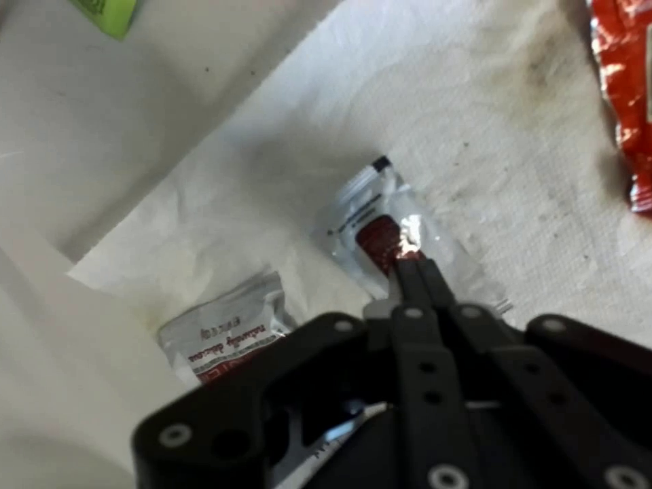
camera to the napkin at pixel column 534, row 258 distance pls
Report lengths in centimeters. ~17.5 centimeters.
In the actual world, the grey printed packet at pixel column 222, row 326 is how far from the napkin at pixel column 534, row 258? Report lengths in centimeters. ~12.4 centimeters.
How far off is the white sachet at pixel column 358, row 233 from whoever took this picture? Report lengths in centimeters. ~18.4 centimeters.
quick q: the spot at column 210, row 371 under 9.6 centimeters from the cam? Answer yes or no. No.
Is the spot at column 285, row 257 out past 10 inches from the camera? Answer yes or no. No.
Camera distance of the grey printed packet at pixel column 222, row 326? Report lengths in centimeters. ~20.7 centimeters.
